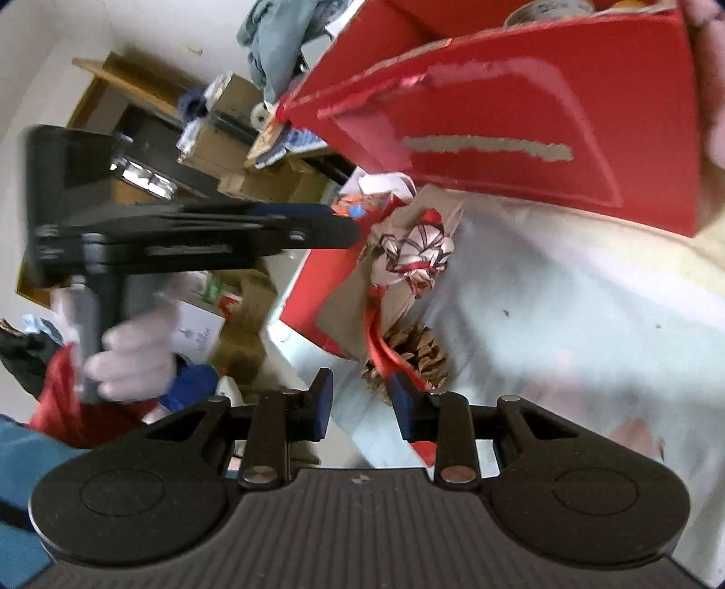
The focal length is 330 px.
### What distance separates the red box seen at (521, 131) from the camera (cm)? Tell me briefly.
I'd say 13.4 cm.

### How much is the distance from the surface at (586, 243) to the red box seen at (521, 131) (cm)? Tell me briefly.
Straight line: 7.6 cm.

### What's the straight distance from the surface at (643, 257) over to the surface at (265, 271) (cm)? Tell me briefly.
About 256.0 cm, straight-line.

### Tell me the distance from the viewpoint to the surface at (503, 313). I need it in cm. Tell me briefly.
It's about 18.9 cm away.

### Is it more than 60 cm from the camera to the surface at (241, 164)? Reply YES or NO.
YES.

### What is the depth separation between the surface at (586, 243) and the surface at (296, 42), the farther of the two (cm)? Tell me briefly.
Estimated 40.8 cm.

